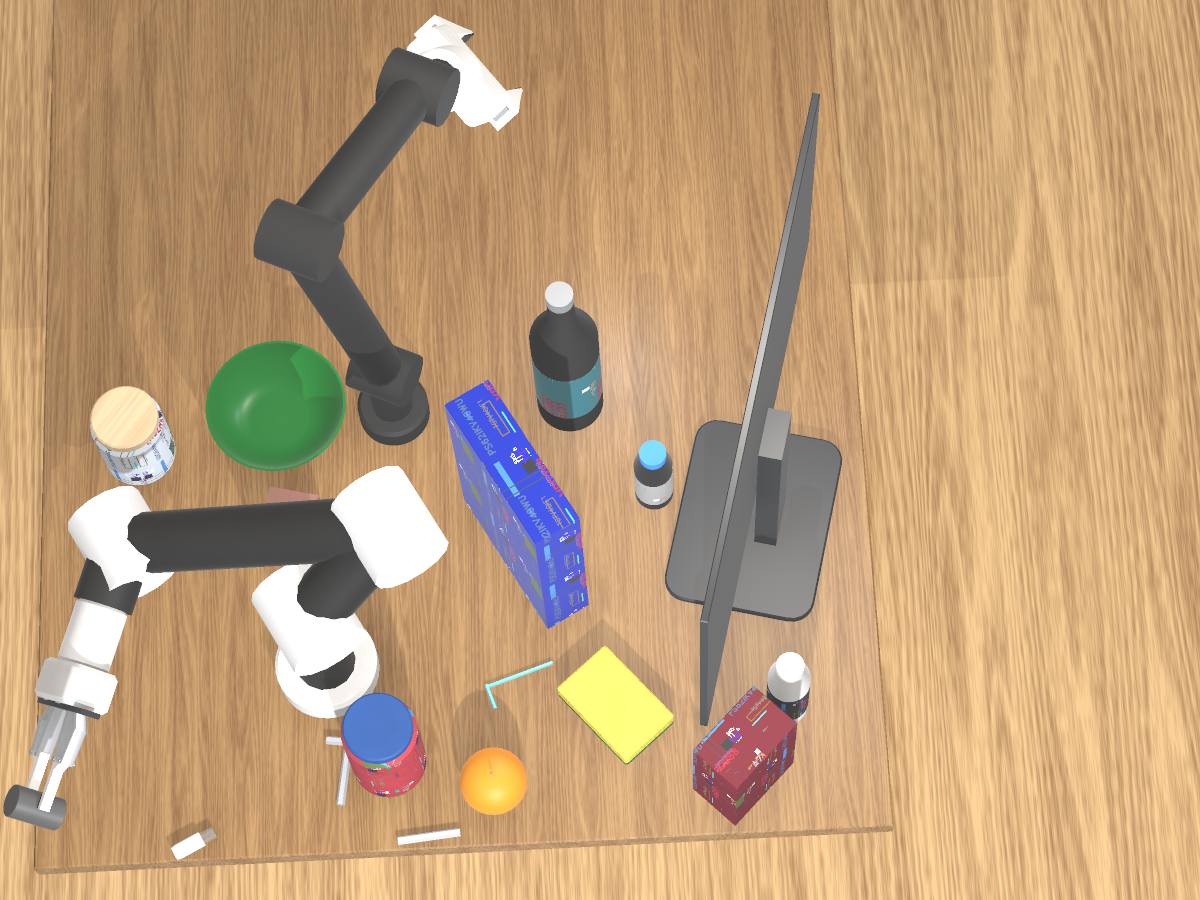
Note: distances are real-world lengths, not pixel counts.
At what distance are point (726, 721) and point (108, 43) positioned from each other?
117.4cm

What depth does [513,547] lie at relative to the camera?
3359 millimetres

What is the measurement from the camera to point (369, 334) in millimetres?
3230

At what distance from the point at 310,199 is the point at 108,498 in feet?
1.73

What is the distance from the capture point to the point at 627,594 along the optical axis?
11.400 ft

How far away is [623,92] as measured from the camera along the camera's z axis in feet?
12.15

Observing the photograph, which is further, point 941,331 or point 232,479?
point 941,331

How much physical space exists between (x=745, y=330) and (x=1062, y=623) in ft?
3.32

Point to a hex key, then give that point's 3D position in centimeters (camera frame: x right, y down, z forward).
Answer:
(511, 678), at (-9.8, 25.4, 343.9)

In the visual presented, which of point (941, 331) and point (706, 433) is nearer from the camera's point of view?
point (706, 433)

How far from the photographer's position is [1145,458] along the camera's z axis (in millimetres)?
4471

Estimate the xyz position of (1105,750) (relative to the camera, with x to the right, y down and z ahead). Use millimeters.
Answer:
(705, 419, 4316)

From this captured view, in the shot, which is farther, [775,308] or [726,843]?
[726,843]

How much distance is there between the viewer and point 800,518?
3.49m

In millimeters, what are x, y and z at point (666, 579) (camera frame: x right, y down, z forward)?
(75, 145, 3469)

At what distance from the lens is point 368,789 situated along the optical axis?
3.38 m

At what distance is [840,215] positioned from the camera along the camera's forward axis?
3.64 meters

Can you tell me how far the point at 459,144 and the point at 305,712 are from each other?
28.39 inches
